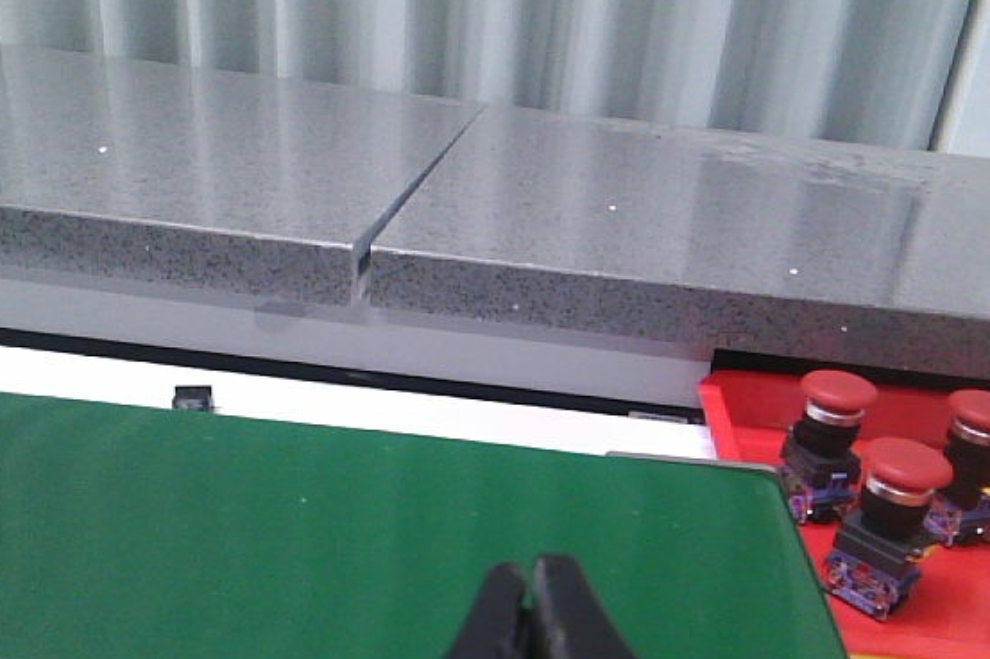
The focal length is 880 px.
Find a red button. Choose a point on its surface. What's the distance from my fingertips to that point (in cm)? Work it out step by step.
Where the fingertips would meet: pixel (548, 629), depth ≈ 11.7 cm
Red button: pixel (840, 391), depth ≈ 43.9 cm
Forward = object depth - fingertip depth = 43.9 - 11.7 = 32.2 cm
Right of the fingertips ≈ 15.3 cm
Down from the fingertips ≈ -3.0 cm
Distance = √(forward² + right² + down²) = √(32.2² + 15.3² + (-3.0)²) = 35.8 cm
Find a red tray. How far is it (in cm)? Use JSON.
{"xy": [951, 622], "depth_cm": 40.5}
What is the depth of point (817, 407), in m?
0.443
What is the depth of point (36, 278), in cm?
54.8
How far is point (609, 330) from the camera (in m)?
0.530
